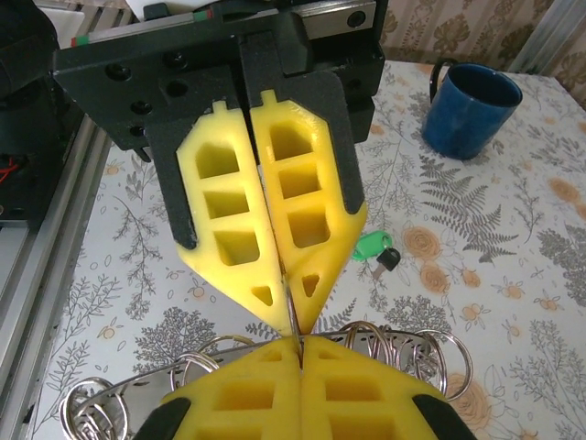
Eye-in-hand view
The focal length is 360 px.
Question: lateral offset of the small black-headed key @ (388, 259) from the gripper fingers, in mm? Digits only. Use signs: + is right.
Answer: 90

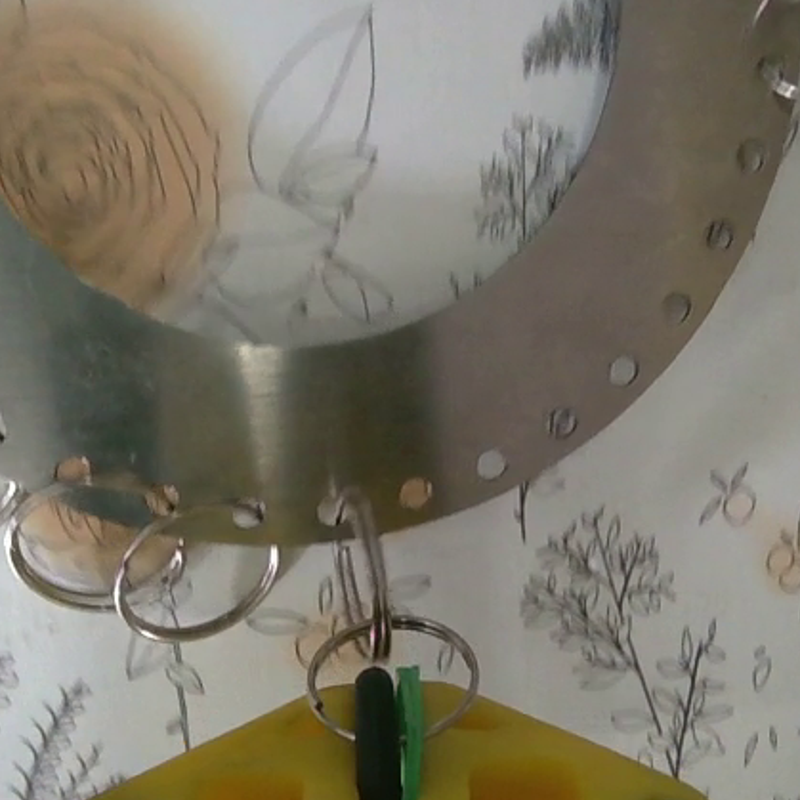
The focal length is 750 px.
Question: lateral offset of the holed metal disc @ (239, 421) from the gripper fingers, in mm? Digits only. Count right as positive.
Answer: -20

